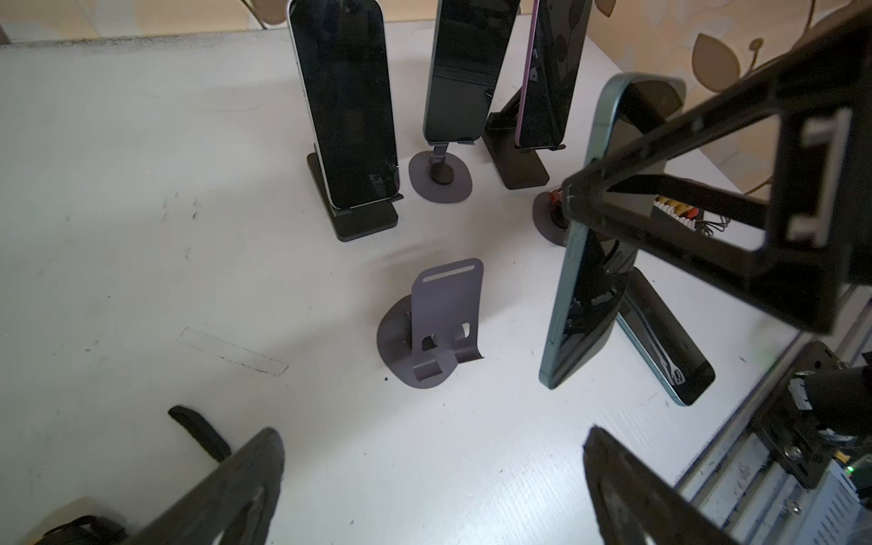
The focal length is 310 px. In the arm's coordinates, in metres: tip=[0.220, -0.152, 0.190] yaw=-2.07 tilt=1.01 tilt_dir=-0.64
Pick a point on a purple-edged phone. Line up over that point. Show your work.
Purple-edged phone: pixel (558, 27)
Going straight down, the gripper lands at: (383, 456)
Offset right in the image ≈ 0.140 m
Offset up in the image ≈ 0.363 m
Image right, in the arm's axes = (cos(yaw), sin(yaw)) = (cos(-2.07), sin(-2.07)) = (-0.479, -0.878)
Image up, in the arm's axes = (-sin(yaw), cos(yaw)) = (0.878, -0.479)
Move = offset right * image right + offset up * image up = 0.140 * (-0.479, -0.878) + 0.363 * (0.878, -0.479) = (0.252, -0.297) m
Target = tip + move = (0.220, -0.152) + (0.252, -0.297) = (0.472, -0.449) m
Distance to move = sqrt(0.252^2 + (-0.297)^2) = 0.390 m
Lined up before moving (within 0.02 m)? 0.390 >= 0.02, so no
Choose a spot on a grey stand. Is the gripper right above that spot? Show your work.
Grey stand: pixel (428, 328)
Going straight down, the gripper lands at: (383, 456)
Offset right in the image ≈ 0.020 m
Offset up in the image ≈ 0.075 m
Image right, in the arm's axes = (cos(yaw), sin(yaw)) = (cos(-2.07), sin(-2.07)) = (-0.479, -0.878)
Image up, in the arm's axes = (-sin(yaw), cos(yaw)) = (0.878, -0.479)
Move = offset right * image right + offset up * image up = 0.020 * (-0.479, -0.878) + 0.075 * (0.878, -0.479) = (0.056, -0.053) m
Target = tip + move = (0.220, -0.152) + (0.056, -0.053) = (0.276, -0.205) m
Distance to move = sqrt(0.056^2 + (-0.053)^2) = 0.077 m
Lined up (within 0.02 m)? 0.077 >= 0.02, so no
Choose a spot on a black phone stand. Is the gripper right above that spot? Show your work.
Black phone stand: pixel (522, 171)
Going straight down, the gripper lands at: (383, 456)
Offset right in the image ≈ 0.163 m
Offset up in the image ≈ 0.319 m
Image right, in the arm's axes = (cos(yaw), sin(yaw)) = (cos(-2.07), sin(-2.07)) = (-0.479, -0.878)
Image up, in the arm's axes = (-sin(yaw), cos(yaw)) = (0.878, -0.479)
Move = offset right * image right + offset up * image up = 0.163 * (-0.479, -0.878) + 0.319 * (0.878, -0.479) = (0.202, -0.296) m
Target = tip + move = (0.220, -0.152) + (0.202, -0.296) = (0.422, -0.448) m
Distance to move = sqrt(0.202^2 + (-0.296)^2) = 0.358 m
Lined up (within 0.02 m)? 0.358 >= 0.02, so no
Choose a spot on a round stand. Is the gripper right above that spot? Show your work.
Round stand: pixel (549, 230)
Going straight down, the gripper lands at: (383, 456)
Offset right in the image ≈ 0.193 m
Offset up in the image ≈ 0.236 m
Image right, in the arm's axes = (cos(yaw), sin(yaw)) = (cos(-2.07), sin(-2.07)) = (-0.479, -0.878)
Image up, in the arm's axes = (-sin(yaw), cos(yaw)) = (0.878, -0.479)
Move = offset right * image right + offset up * image up = 0.193 * (-0.479, -0.878) + 0.236 * (0.878, -0.479) = (0.115, -0.282) m
Target = tip + move = (0.220, -0.152) + (0.115, -0.282) = (0.335, -0.434) m
Distance to move = sqrt(0.115^2 + (-0.282)^2) = 0.305 m
Lined up (within 0.02 m)? 0.305 >= 0.02, so no
